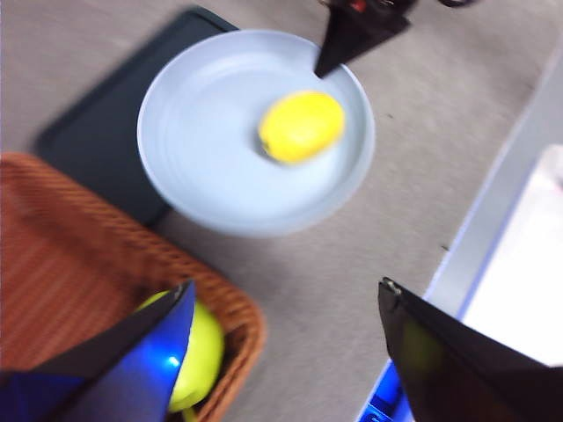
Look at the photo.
In gripper-forward terms, how far away is the plate near 203,149 from the tips? Report lengths in cm. Write numbers in words.

twenty-six centimetres

How far across, left or right, is the plate near 203,149 from the jaws? Report lengths in cm. Write numbers in words.

left by eight centimetres

